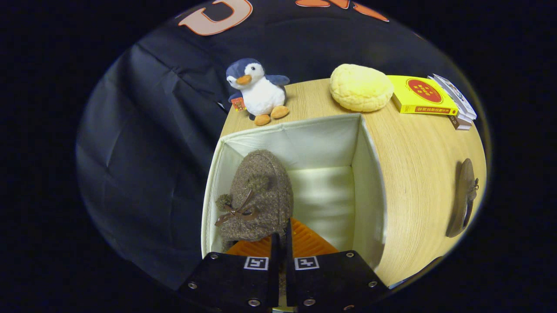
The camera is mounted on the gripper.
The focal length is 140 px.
What's the as-the-crow-flies distance from the surface at [379, 214] to the thin brown bow at [249, 216]?
a) 5 inches b) 10 inches
-> a)
Depth estimate for the thin brown bow at [249, 216], please.
a) 5 inches b) 2 inches
-> a)
is the camera less than 4.6 inches away from the surface at [297, 157]
a) No b) Yes
-> a)
Need depth of the surface at [213, 95] from the camera.
a) 12 inches b) 25 inches
-> b)
Range to the surface at [178, 220]?
a) 30 inches b) 19 inches
-> b)
The surface at [379, 214]: more than 9 inches from the lens or not?
a) No b) Yes
-> a)
